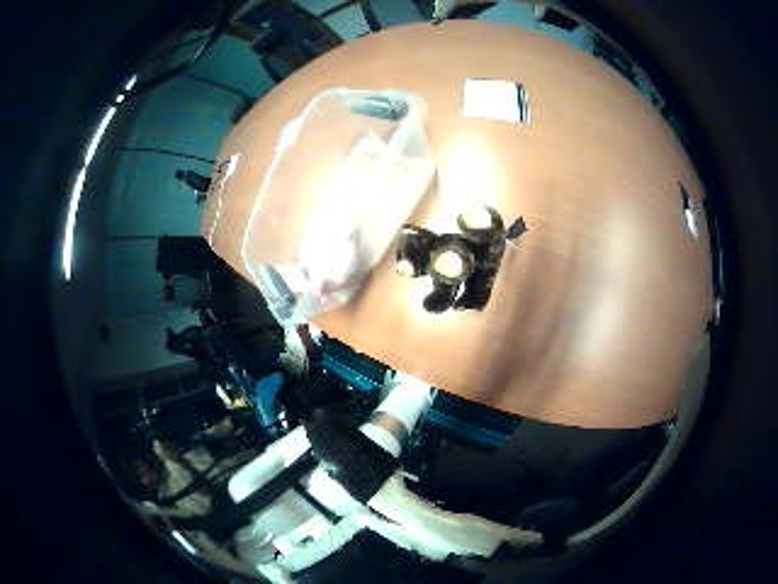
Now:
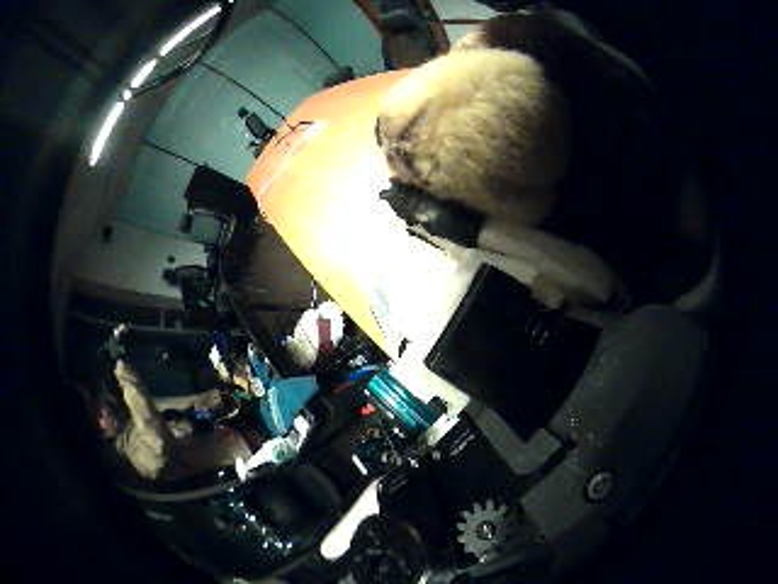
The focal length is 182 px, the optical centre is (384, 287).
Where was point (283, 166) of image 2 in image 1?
[219, 207]
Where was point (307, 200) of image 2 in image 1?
[239, 227]
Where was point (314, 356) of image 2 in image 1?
[306, 363]
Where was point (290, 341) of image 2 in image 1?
[283, 357]
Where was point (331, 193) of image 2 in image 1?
[251, 213]
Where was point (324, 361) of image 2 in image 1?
[315, 363]
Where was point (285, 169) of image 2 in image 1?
[221, 208]
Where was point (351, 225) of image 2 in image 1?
hidden
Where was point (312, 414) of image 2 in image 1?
[283, 404]
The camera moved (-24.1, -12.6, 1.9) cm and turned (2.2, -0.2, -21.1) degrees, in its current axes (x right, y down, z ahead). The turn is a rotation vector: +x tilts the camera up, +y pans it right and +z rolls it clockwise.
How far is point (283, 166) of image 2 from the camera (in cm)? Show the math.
Same point in image 1: (219, 207)
Lens distortion: too large to triangulate
Depth ≈ 101.1 cm
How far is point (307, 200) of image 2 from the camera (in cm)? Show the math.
Same point in image 1: (239, 227)
Lens distortion: too large to triangulate
Depth ≈ 78.4 cm
